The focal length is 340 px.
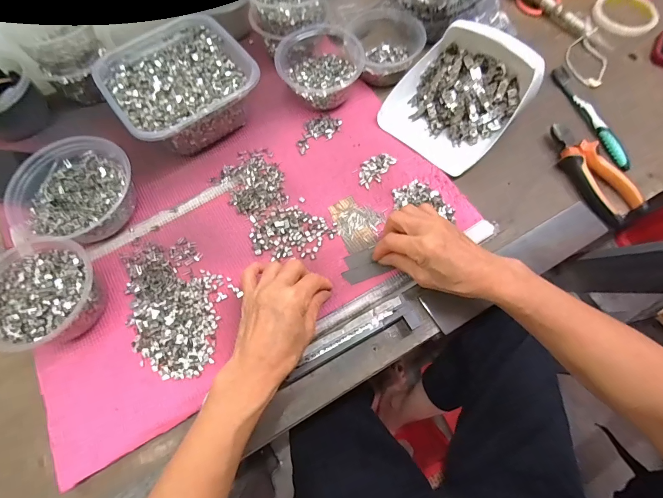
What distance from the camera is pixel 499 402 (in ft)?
1.671

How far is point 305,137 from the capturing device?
47.4 cm

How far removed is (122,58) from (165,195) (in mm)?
194

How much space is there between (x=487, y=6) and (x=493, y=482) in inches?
27.23

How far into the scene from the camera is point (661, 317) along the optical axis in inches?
16.73

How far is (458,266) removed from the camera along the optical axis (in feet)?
1.074

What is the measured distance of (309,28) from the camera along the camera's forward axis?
0.471 meters

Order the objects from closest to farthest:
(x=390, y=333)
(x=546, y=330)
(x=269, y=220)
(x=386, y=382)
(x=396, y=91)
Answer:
1. (x=546, y=330)
2. (x=390, y=333)
3. (x=269, y=220)
4. (x=396, y=91)
5. (x=386, y=382)

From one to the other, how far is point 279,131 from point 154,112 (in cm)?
15.8

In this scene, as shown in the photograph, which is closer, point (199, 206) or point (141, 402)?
point (141, 402)

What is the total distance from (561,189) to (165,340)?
520 millimetres

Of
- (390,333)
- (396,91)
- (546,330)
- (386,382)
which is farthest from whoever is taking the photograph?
(386,382)

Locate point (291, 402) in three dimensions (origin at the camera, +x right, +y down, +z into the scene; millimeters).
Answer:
(-42, 162, 360)

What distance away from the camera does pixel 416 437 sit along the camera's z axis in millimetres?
769

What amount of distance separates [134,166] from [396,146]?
357mm

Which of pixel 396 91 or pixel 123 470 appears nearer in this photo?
pixel 123 470

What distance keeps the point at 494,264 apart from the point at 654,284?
2.162 feet

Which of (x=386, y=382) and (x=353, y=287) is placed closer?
(x=353, y=287)

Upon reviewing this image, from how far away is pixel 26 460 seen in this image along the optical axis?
13.39 inches

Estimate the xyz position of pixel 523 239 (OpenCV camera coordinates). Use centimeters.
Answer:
(23.6, -1.2, 41.8)

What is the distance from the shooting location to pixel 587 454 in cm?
89.6

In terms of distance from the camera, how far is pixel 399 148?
46.4cm

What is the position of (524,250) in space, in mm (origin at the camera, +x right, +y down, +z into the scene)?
(235, 2, 414)
